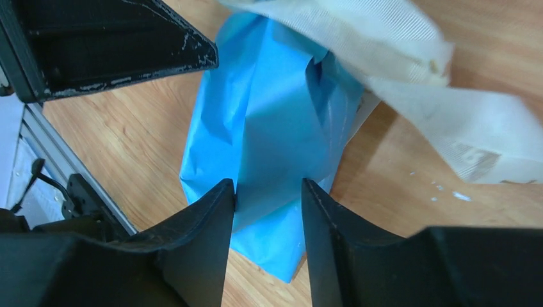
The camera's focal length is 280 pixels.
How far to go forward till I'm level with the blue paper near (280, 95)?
0.7cm
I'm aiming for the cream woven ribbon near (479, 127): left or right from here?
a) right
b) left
a)
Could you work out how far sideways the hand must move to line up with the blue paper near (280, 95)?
Right 1.1cm
